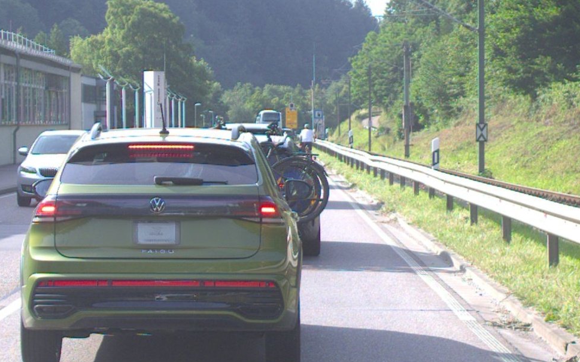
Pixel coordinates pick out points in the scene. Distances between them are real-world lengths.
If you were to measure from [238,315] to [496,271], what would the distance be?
10.1 m

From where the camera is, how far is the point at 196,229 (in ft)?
37.7

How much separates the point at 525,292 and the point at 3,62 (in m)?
49.6

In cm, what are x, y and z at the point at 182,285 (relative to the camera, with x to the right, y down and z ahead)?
(-60, 58, 1147)

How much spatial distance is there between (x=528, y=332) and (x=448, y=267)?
7.61 meters

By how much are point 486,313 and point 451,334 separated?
182 centimetres

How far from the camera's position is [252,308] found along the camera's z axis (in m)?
11.4

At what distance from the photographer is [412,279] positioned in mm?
21394

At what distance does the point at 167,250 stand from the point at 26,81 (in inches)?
2422

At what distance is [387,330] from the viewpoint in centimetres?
1591

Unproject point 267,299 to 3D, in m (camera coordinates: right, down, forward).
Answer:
(-0.13, 0.66, 11.52)

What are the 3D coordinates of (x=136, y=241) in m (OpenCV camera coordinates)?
(-0.86, 0.34, 11.52)

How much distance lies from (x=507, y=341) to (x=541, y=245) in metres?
8.56

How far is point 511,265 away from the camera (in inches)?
822

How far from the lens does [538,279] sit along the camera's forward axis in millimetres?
19421

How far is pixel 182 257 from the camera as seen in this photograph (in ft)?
37.7

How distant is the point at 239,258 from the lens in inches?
454

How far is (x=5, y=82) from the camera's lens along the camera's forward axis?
6716 cm
